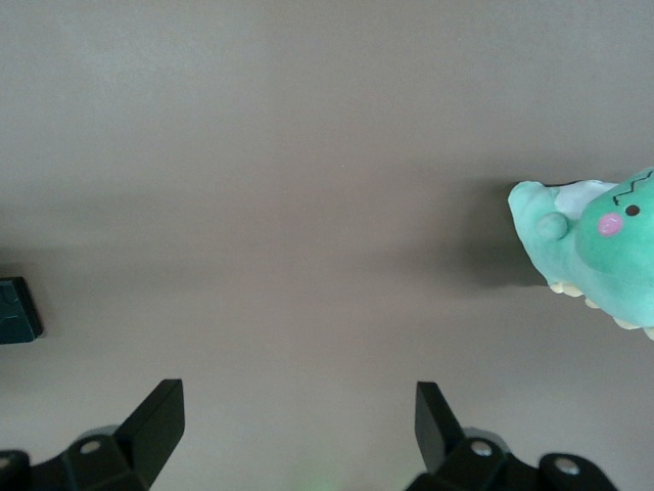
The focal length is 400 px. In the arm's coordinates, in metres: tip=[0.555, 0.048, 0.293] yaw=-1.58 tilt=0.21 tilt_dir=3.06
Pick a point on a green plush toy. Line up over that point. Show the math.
Green plush toy: pixel (585, 230)
Where the gripper would land: (320, 214)
Error right in the picture ≈ 0.218 m
Error up in the picture ≈ 0.017 m, after correcting for the viewing angle (in raw pixels, the point is below the landing spot)
Picture right, in the arm's axes = (cos(yaw), sin(yaw)) = (cos(-1.58), sin(-1.58)) = (-0.009, -1.000)
Picture up, in the arm's axes = (-sin(yaw), cos(yaw)) = (1.000, -0.009)
Move = error right × picture right + error up × picture up = 0.218 × (-0.009, -1.000) + 0.017 × (1.000, -0.009) = (0.015, -0.218) m
Target = tip + move = (0.555, 0.048) + (0.015, -0.218) = (0.570, -0.170) m
Length of the move = √(0.015² + (-0.218)²) = 0.219 m
Lined up already (within 0.02 m)? 0.219 ≥ 0.02, so no
